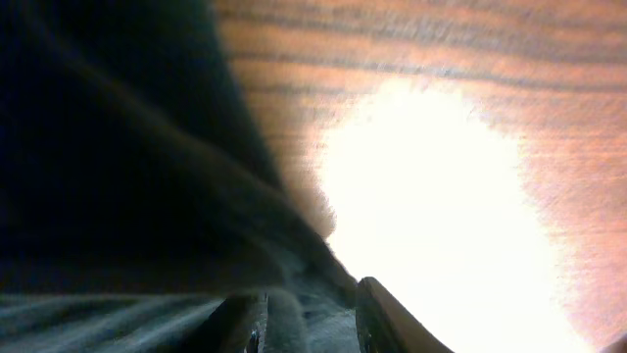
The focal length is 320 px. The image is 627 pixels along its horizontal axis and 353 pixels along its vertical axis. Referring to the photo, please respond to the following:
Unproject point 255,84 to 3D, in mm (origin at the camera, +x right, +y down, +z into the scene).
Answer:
(-17, -28, 97)

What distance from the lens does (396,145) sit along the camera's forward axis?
0.117m

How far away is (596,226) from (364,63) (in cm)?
15.8

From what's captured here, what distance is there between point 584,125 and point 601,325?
0.183m

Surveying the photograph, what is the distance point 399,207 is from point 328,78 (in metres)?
0.062

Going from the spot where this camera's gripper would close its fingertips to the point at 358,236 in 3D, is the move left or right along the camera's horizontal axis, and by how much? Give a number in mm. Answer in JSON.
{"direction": "right", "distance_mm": 20}

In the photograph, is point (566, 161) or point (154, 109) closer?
point (154, 109)

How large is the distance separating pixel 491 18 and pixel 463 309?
0.501 ft

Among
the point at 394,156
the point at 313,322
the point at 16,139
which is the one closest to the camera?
the point at 16,139

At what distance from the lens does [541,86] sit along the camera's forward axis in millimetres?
115

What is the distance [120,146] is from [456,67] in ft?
0.359

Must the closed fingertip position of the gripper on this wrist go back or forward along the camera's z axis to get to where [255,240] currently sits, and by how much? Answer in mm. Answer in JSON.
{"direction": "forward", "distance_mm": 25}

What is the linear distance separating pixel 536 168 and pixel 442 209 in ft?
0.143

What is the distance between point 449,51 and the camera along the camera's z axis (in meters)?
0.102

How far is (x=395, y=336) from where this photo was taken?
0.197 ft

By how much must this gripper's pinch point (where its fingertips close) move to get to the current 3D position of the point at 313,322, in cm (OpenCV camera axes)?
(0.2, 3.5, 5.6)

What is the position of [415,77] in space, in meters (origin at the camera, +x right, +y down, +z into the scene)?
(0.035, -0.032, 0.105)

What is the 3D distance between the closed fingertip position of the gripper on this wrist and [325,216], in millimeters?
38

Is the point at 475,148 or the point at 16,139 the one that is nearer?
the point at 16,139

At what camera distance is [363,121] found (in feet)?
0.358

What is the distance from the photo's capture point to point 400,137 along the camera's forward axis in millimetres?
115

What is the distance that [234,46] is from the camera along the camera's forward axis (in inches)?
3.55

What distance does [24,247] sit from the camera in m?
0.102

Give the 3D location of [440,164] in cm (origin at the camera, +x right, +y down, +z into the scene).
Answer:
(5.1, -0.4, 12.4)

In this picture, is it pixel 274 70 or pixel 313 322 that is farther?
pixel 313 322

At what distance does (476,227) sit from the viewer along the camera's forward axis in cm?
14.7

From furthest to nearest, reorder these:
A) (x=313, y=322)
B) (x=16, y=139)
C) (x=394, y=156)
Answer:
1. (x=313, y=322)
2. (x=394, y=156)
3. (x=16, y=139)
